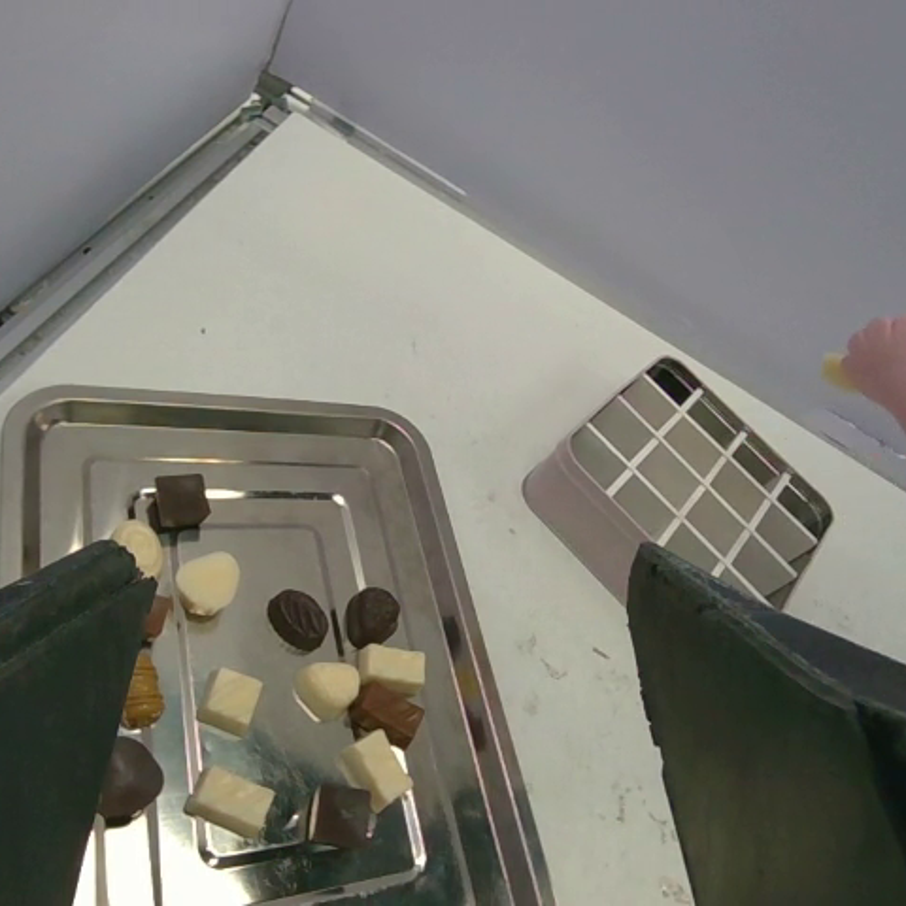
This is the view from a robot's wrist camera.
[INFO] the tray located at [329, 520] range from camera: 49.8 centimetres
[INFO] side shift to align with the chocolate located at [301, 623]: Left 5.2 centimetres
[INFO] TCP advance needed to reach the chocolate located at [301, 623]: 12.9 centimetres
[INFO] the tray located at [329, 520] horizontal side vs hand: Left
